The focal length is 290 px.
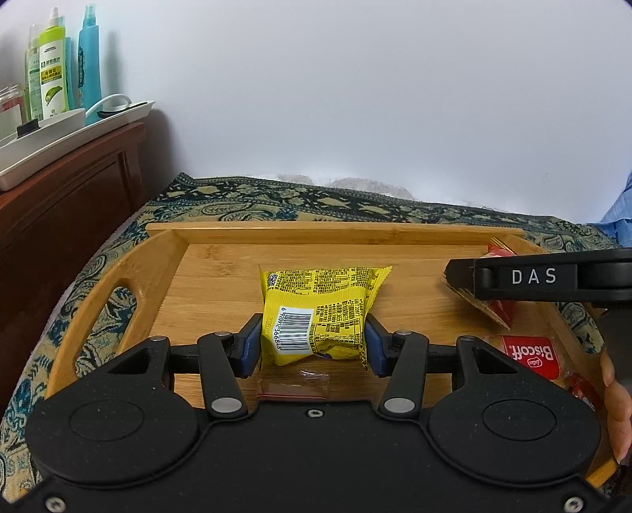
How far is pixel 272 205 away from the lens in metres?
0.330

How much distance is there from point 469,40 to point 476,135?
6.05 inches

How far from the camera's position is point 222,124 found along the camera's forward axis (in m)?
0.405

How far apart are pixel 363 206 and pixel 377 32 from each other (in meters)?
0.249

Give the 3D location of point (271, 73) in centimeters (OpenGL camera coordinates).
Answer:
(-6.2, 24.8, -36.1)

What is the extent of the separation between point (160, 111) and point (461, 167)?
49.1cm

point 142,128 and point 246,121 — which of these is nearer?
point 142,128

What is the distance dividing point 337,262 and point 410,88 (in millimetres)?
296

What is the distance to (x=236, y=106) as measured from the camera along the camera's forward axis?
389mm

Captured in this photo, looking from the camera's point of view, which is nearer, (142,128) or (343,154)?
(142,128)

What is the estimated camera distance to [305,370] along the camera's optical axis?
0.487 feet

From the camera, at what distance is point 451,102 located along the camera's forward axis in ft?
1.192

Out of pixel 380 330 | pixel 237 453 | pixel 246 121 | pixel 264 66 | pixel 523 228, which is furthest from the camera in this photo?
pixel 246 121

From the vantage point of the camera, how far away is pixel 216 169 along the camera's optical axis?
44.4 cm

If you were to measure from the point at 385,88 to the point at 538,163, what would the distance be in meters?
0.304

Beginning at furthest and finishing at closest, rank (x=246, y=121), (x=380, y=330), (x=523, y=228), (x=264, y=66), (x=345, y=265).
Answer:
(x=246, y=121), (x=264, y=66), (x=523, y=228), (x=345, y=265), (x=380, y=330)

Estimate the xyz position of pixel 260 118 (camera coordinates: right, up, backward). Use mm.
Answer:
(-80, 191, -399)

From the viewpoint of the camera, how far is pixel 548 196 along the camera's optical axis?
1.386ft

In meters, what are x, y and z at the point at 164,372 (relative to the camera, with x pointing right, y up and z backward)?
(-0.044, -0.036, -0.073)

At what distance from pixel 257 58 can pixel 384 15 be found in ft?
0.620

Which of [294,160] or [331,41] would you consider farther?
[294,160]

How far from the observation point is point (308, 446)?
0.159 feet

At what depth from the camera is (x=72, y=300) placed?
199 mm
